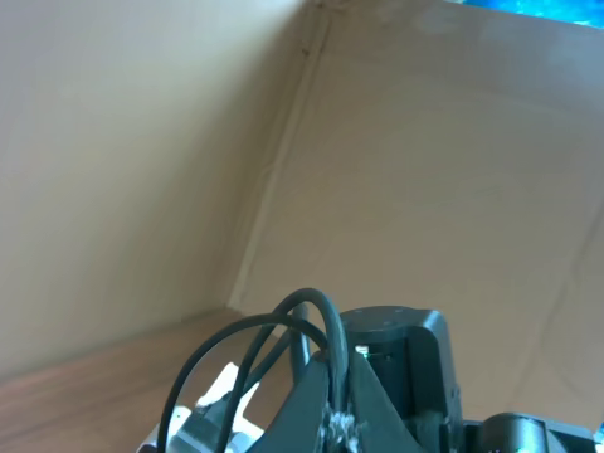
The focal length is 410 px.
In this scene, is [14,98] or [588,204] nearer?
[14,98]

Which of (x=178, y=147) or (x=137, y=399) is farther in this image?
(x=178, y=147)

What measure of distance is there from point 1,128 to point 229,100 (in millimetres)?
370

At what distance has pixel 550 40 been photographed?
0.654 m

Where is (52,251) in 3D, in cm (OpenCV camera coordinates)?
(-36.6, 3.6, 63.7)

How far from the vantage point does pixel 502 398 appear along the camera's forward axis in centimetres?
72.5

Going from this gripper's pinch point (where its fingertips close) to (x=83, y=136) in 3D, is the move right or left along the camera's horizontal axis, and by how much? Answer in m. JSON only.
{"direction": "left", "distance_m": 0.314}

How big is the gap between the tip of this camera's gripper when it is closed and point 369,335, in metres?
0.128

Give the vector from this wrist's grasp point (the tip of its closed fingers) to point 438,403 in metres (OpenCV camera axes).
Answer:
(0.064, 0.061, 0.116)

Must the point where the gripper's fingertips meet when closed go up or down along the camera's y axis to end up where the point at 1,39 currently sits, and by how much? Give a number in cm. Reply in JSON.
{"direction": "up", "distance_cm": 24.3}

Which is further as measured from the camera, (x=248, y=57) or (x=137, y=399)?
(x=248, y=57)

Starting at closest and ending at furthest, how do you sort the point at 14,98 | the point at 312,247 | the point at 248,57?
the point at 14,98 < the point at 248,57 < the point at 312,247

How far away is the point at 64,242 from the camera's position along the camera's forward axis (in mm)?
646

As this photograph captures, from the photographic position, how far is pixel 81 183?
2.065 ft

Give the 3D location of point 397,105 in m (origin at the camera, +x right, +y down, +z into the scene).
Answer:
(0.191, -0.243, 0.800)

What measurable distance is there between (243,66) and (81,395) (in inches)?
24.54

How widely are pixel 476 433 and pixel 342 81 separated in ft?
2.488

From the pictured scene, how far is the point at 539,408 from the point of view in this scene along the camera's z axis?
69.2cm

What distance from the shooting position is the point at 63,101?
0.565 meters

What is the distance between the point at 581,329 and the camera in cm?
65.2

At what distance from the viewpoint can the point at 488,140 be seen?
714 millimetres

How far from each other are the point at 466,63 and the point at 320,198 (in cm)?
39.7

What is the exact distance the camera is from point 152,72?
2.125 feet

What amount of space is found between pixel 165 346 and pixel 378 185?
0.533 meters

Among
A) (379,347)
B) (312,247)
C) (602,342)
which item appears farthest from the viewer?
(312,247)

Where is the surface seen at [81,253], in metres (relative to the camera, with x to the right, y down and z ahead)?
(-0.345, 0.043, 0.675)

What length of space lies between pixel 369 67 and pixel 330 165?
0.217 metres
